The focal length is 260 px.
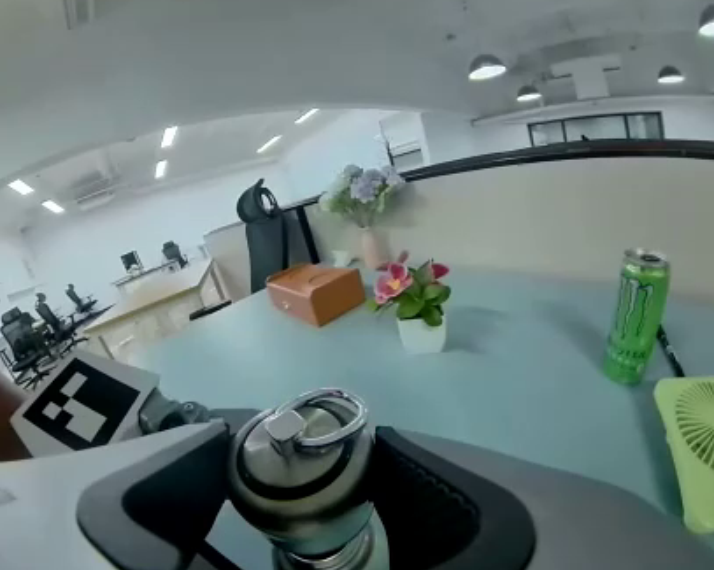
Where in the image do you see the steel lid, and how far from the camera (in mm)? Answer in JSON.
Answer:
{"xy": [302, 469], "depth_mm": 82}

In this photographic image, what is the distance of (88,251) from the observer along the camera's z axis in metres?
3.860

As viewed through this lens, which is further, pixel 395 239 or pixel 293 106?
pixel 293 106

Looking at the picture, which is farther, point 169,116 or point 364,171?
point 169,116

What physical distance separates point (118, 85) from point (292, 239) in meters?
2.459

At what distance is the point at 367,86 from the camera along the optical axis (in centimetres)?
319.4

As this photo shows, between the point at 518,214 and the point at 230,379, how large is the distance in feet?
2.265

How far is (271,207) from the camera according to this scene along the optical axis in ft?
3.492

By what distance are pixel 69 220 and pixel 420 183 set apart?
690.8 cm

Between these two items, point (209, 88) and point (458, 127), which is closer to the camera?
point (209, 88)

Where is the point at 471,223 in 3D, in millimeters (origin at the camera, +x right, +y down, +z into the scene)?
(284, -151, 643)

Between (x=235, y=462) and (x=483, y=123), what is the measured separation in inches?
293.62

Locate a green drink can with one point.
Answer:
(635, 320)

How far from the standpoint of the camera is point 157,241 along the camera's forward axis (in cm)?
480.4

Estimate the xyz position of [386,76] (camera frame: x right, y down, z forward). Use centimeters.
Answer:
(54.0, -297.9, 329.8)

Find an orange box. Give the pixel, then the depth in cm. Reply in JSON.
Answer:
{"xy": [316, 290], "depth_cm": 54.3}

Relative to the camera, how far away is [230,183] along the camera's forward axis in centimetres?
555.1

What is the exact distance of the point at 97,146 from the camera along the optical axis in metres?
1.491

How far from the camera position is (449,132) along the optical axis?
5110mm

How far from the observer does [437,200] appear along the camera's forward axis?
0.678 meters
